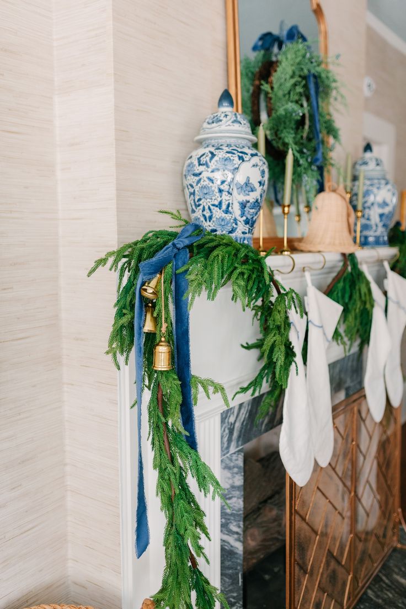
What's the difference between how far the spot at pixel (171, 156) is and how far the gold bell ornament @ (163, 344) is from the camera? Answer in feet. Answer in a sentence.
The spot at pixel (171, 156) is more remote from the camera than the gold bell ornament @ (163, 344) by 1.0 feet.
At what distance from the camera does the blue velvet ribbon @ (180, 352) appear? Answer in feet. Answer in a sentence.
The blue velvet ribbon @ (180, 352) is at a depth of 5.5 feet.
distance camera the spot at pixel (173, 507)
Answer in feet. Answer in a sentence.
The spot at pixel (173, 507) lies at roughly 5.4 feet from the camera.
